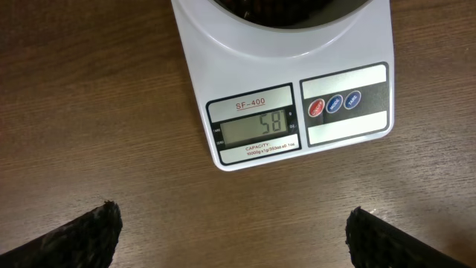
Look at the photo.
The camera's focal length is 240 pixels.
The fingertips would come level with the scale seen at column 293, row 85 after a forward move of 0.111 meters.
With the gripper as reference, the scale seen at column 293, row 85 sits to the right.
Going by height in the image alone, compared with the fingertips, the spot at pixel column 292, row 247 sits lower.
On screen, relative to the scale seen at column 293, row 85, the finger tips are lower.
